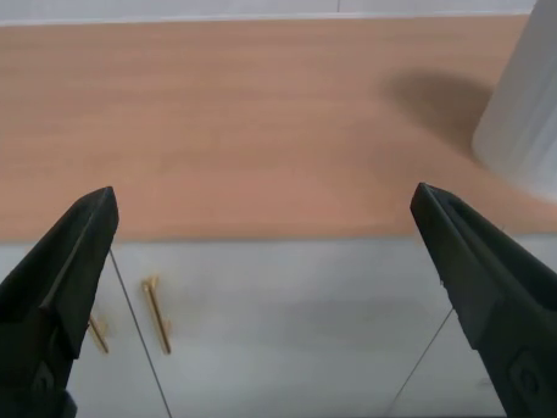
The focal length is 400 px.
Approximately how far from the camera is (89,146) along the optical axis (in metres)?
0.441

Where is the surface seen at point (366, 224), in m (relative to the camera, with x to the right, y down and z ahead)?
(0.079, 0.014, 0.370)

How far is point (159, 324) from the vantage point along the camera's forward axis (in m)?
0.462

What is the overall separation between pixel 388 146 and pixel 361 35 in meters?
0.400

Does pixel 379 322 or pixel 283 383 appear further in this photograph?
pixel 283 383

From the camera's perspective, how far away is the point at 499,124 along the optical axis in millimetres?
420

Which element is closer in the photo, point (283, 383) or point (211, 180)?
point (211, 180)

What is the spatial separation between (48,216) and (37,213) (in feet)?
0.043

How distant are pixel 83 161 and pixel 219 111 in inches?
7.29

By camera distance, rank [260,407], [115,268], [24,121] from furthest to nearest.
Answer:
[260,407] → [24,121] → [115,268]

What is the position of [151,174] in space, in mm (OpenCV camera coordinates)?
(-135, -37, 406)

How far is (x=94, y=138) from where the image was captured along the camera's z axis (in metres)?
0.454

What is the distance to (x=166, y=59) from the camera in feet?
2.121

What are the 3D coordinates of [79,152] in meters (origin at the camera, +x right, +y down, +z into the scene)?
(-0.229, -0.065, 0.431)

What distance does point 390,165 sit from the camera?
1.447 feet

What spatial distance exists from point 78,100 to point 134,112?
96 millimetres

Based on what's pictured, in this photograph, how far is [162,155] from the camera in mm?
434

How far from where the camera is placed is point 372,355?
605 millimetres

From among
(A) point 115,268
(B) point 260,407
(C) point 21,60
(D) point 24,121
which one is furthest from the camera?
(B) point 260,407

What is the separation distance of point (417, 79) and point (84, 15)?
66.2 cm

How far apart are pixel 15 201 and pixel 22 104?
0.224 metres

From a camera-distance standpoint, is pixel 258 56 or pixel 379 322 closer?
pixel 379 322

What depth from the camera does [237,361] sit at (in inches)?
23.20
